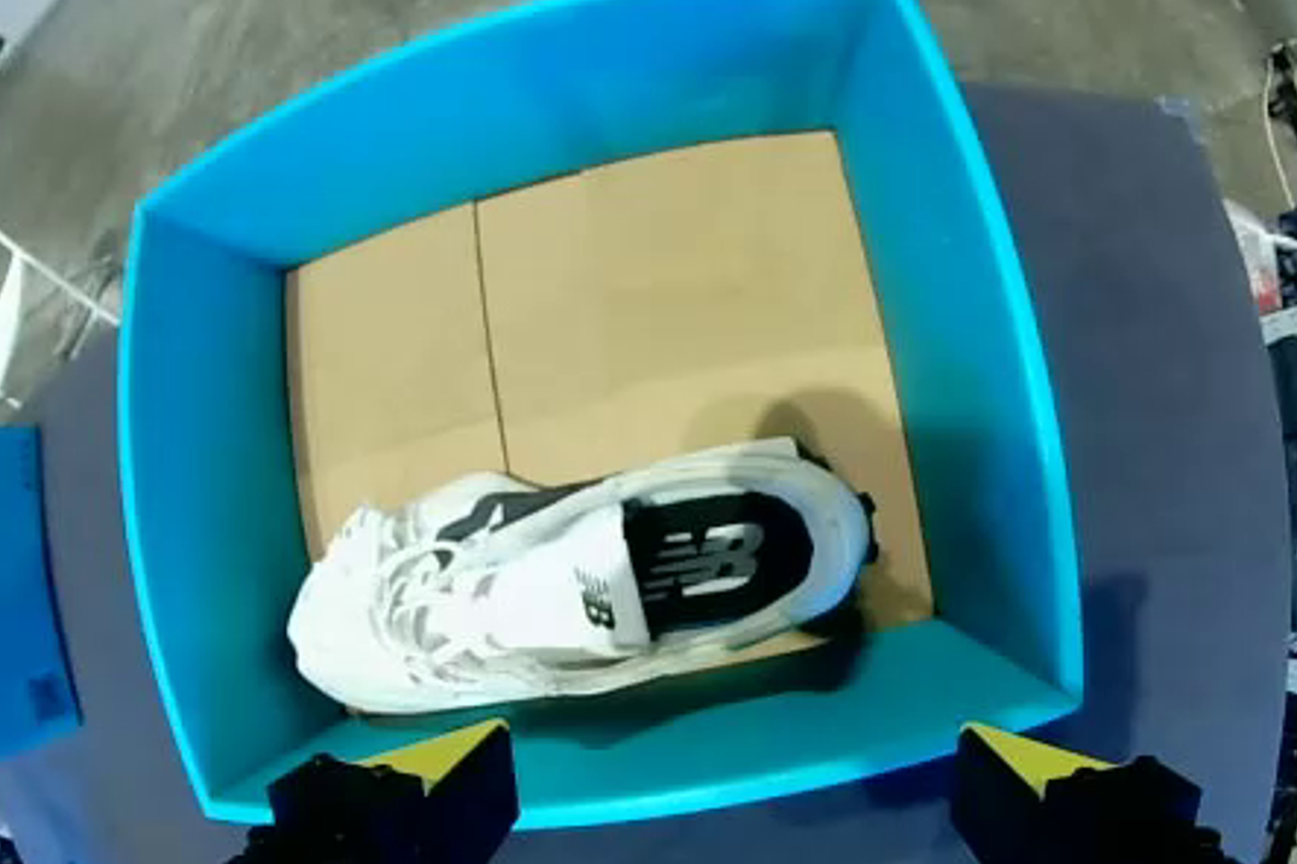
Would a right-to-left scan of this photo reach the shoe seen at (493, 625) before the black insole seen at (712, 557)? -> no
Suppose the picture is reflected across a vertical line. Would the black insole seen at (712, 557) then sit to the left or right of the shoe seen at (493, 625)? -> left
